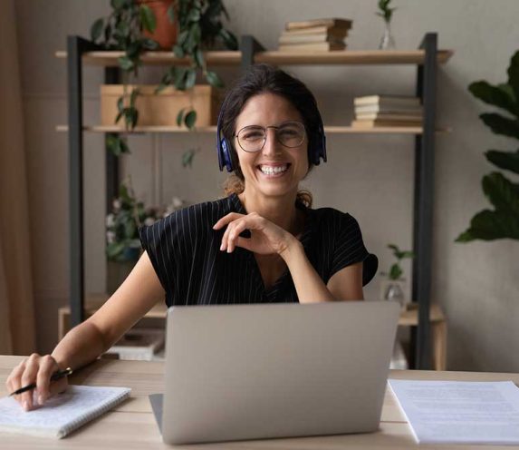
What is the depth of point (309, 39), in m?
2.980
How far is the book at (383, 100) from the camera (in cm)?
296.1
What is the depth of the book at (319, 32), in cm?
297.7
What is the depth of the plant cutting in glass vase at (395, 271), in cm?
311.9
